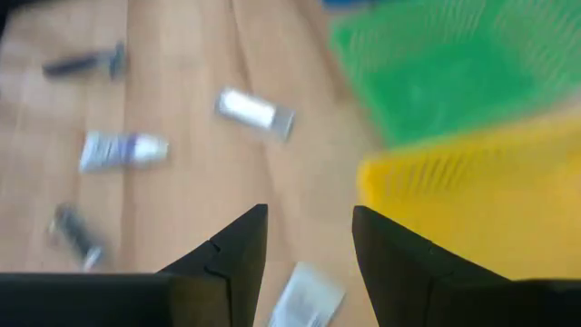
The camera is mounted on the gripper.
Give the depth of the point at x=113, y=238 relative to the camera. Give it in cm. 25.0 cm
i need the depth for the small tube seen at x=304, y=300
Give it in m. 0.197 m
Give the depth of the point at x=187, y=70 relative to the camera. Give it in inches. 12.2 in
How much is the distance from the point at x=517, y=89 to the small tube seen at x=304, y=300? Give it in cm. 22.4 cm
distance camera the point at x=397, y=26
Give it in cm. 22.8 cm
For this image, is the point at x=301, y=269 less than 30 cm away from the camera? yes
